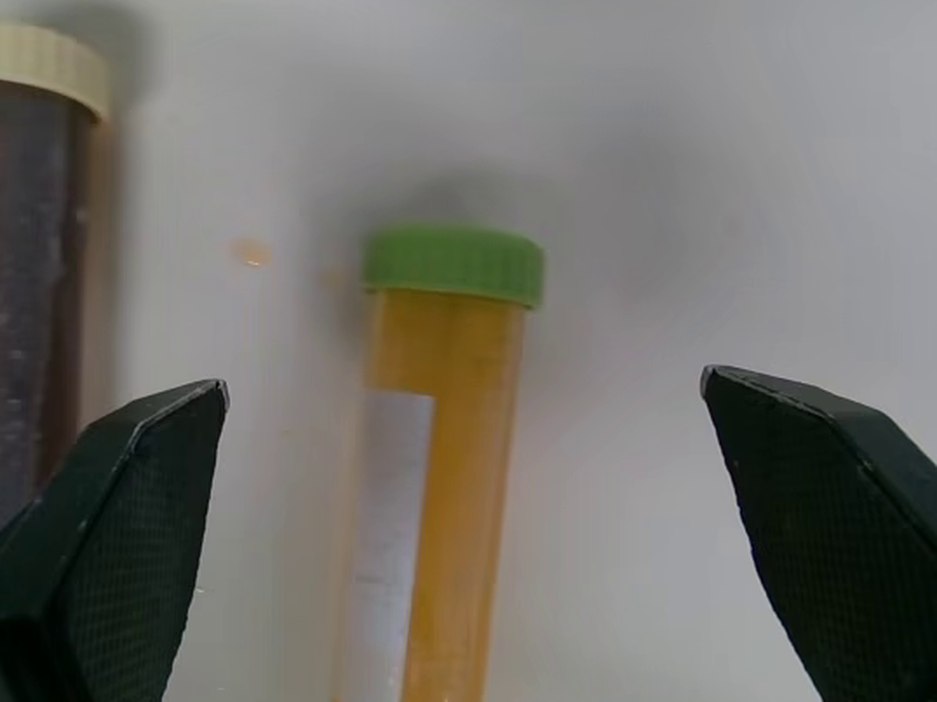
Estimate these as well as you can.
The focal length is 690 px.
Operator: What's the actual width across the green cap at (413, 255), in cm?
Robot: Best guess: 1.2 cm.
